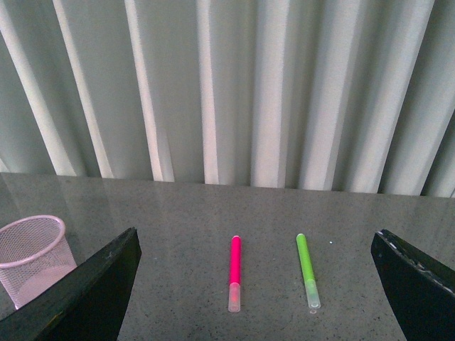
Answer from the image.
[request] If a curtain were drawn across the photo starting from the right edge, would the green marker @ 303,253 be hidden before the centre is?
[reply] yes
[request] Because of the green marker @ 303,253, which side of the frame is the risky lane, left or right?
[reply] right
